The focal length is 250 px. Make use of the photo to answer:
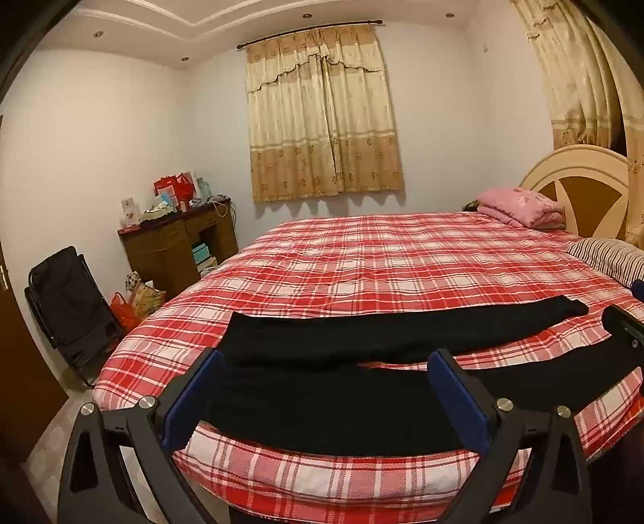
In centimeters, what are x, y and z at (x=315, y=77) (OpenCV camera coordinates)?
(-8.2, -188.9, 177.8)

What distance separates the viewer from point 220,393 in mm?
330

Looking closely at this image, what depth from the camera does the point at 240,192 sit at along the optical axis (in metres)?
2.432

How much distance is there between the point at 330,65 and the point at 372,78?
1.388ft

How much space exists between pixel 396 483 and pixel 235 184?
2.727 meters

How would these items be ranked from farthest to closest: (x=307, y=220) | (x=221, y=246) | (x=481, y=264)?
(x=221, y=246) → (x=307, y=220) → (x=481, y=264)

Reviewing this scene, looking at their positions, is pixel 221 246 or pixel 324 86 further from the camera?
pixel 221 246

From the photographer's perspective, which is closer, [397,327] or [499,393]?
[499,393]

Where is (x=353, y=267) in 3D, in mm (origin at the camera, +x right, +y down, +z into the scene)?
(90, -34, 766)

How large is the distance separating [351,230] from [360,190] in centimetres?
117.9

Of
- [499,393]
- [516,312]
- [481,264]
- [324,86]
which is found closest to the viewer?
[499,393]

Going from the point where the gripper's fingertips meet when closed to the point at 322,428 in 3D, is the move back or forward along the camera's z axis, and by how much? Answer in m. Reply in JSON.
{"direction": "forward", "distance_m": 0.141}

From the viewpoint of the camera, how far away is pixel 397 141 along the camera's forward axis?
78.07 inches

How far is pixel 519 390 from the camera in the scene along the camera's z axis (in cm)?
25.1

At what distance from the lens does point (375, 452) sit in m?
0.231

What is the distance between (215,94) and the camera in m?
1.994

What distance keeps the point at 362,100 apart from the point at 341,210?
111.4 cm

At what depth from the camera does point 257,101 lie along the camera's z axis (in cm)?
196.4

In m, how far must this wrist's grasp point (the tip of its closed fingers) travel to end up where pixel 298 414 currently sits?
0.220

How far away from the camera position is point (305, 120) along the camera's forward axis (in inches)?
78.45

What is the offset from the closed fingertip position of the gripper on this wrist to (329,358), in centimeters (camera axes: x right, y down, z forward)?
(0.8, 9.2, 24.9)

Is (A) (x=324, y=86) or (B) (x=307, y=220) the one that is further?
(A) (x=324, y=86)

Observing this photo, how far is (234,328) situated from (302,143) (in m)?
2.118

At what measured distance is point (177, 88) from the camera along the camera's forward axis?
1887 mm

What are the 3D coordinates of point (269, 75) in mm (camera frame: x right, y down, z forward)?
(-542, -2003, 1820)

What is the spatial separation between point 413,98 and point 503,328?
90.65 inches

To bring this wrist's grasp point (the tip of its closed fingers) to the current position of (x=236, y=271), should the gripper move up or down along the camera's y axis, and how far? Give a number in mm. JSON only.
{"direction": "up", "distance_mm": 55}
